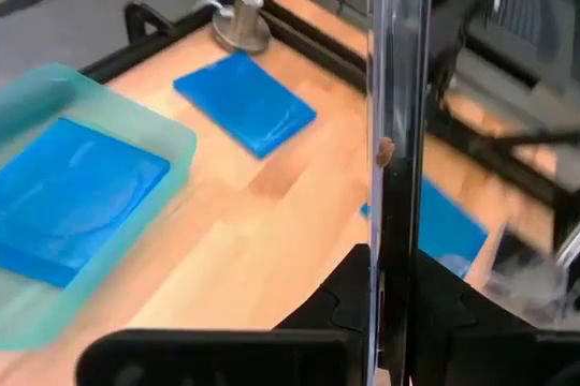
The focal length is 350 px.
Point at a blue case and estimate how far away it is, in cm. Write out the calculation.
Position in the image: (231, 89)
Endpoints: (205, 66), (289, 137)
Span in the image = sqrt((289 - 205)^2 + (137 - 66)^2) = 110 px
Physical span ≈ 17.9 cm
Depth = focal length * physical span / span in the image = 350 * 17.9 / 110 = 57.0 cm
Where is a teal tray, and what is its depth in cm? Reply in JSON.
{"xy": [33, 307], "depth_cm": 32.1}
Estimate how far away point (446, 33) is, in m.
0.505
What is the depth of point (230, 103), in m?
0.531
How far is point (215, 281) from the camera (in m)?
0.390
